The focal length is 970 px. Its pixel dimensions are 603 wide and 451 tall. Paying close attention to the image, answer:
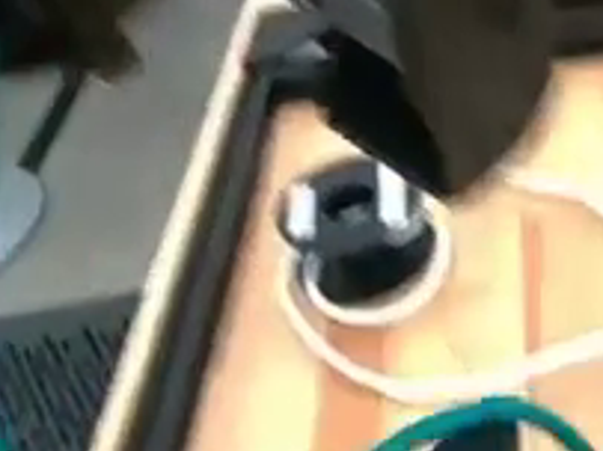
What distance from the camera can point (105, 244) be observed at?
5.935 ft

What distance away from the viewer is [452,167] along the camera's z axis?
0.105m

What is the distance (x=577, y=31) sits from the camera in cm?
52.6

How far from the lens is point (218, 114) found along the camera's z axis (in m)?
0.564

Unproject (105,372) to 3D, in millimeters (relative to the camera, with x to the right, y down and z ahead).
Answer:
(-135, 106, 720)

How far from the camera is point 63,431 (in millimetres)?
689

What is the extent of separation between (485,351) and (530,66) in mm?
304

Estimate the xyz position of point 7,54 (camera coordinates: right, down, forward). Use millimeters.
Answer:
(-39, -23, 144)

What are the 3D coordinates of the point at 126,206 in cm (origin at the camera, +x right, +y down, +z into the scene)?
(-31.1, -3.3, 187.9)

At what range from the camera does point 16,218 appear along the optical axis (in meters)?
1.922

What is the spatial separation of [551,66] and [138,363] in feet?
1.158

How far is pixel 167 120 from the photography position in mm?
2066

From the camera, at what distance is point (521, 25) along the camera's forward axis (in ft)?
0.318

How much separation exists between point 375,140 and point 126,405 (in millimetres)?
317

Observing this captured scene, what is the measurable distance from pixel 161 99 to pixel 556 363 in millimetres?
1826

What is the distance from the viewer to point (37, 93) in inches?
90.82
